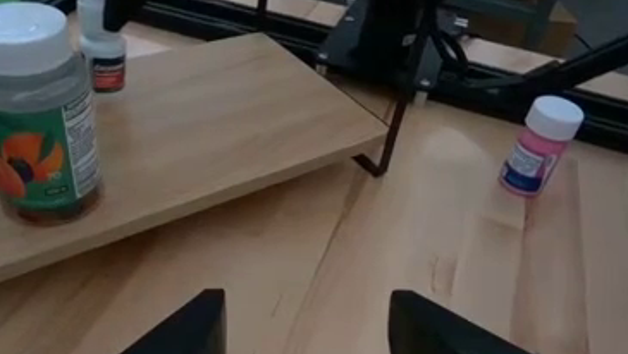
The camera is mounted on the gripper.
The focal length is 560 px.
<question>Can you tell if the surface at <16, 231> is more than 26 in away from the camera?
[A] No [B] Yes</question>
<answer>A</answer>
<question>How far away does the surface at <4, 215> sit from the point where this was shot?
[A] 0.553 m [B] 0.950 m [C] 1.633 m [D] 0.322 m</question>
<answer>D</answer>
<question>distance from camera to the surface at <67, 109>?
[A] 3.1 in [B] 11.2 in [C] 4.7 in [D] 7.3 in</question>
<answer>B</answer>
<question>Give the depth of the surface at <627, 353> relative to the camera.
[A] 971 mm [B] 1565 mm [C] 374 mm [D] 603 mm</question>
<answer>C</answer>
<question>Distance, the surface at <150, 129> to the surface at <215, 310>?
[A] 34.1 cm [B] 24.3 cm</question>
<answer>A</answer>
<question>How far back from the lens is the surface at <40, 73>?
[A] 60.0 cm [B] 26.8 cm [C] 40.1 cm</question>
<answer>B</answer>
